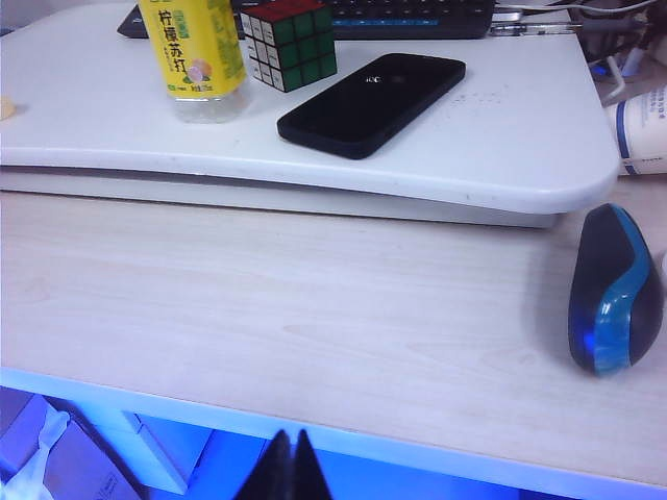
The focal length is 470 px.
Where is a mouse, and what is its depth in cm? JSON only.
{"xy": [613, 291], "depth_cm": 22.0}
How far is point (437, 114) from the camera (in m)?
0.36
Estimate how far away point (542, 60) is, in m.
0.41
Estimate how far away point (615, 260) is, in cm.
23.1
